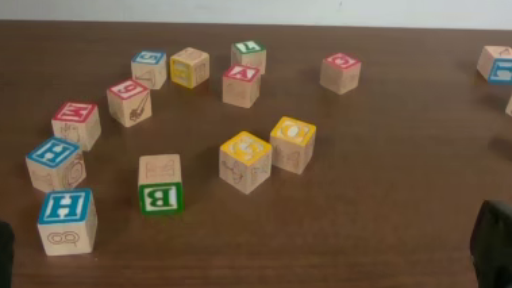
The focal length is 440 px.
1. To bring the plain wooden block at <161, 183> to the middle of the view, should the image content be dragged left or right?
right
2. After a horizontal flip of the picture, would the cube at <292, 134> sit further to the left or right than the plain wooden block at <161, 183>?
left
